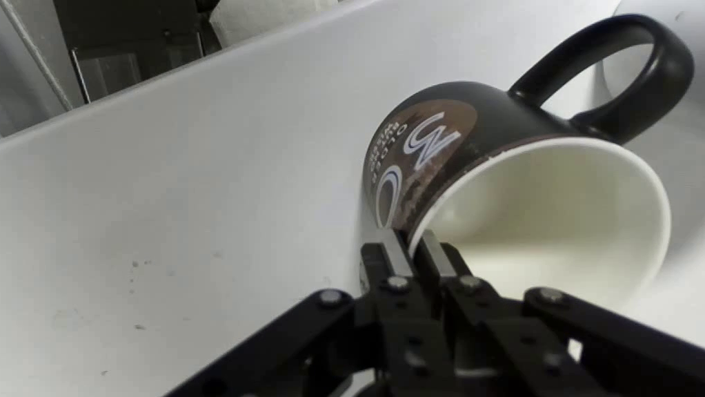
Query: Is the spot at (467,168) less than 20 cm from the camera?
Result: yep
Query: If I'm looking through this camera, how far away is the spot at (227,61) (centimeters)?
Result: approximately 20.6 cm
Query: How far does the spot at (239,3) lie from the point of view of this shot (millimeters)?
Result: approximately 343 mm
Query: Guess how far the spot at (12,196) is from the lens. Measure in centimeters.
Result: approximately 21.4 cm
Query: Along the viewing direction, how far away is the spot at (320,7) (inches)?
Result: approximately 14.2 in
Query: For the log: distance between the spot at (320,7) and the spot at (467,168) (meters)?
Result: approximately 0.258 m
